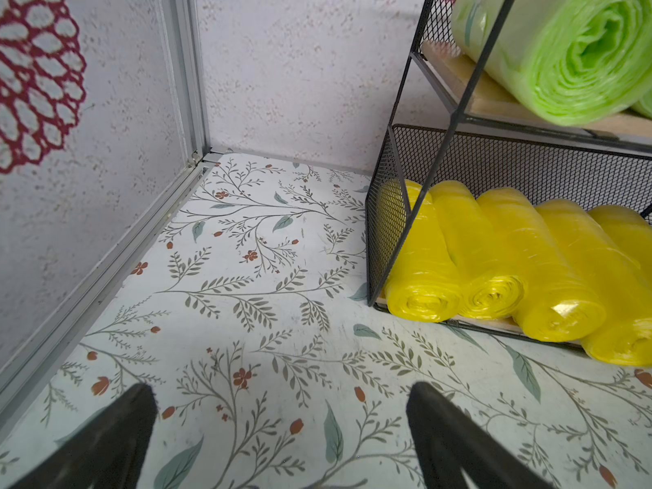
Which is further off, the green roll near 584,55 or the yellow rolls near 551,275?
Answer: yellow rolls
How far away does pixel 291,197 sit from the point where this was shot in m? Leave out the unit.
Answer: 0.345
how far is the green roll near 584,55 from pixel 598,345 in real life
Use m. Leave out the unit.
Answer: 0.192
